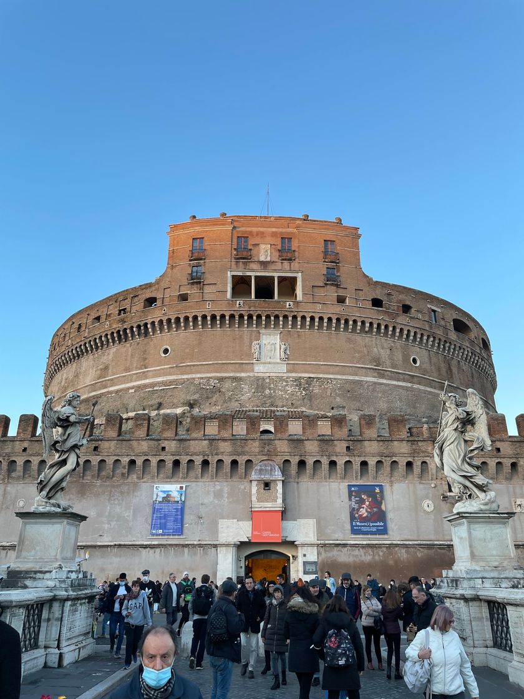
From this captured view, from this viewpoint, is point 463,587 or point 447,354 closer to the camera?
point 463,587

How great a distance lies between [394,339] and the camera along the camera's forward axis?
3394 cm

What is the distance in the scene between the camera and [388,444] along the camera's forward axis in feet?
77.4

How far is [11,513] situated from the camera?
75.3ft

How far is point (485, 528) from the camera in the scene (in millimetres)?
7836

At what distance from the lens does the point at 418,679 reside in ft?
12.1

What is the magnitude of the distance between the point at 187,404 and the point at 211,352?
11.1ft

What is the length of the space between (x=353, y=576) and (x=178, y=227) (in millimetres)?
23578

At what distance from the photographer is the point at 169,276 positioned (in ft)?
113

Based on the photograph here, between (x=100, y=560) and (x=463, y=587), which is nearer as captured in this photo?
(x=463, y=587)

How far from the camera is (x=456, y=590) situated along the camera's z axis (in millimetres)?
7402

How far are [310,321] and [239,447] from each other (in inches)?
446

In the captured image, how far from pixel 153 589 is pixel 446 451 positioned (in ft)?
22.7

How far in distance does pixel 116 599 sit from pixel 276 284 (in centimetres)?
2575

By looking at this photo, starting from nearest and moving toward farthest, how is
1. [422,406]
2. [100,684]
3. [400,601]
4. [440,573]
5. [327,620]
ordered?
[327,620]
[100,684]
[400,601]
[440,573]
[422,406]

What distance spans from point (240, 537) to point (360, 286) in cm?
1802

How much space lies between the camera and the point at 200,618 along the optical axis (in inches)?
312

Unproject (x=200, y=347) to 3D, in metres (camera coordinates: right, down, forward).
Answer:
(-3.53, -0.09, 32.16)

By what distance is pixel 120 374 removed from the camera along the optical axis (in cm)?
3359

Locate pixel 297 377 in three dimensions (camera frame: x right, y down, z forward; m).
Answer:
(1.99, 1.54, 31.12)

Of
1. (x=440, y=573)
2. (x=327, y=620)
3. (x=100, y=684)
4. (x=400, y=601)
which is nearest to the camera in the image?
(x=327, y=620)

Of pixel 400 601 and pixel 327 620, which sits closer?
pixel 327 620

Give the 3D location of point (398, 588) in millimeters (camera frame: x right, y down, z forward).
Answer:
(1914, 3360, 7863)
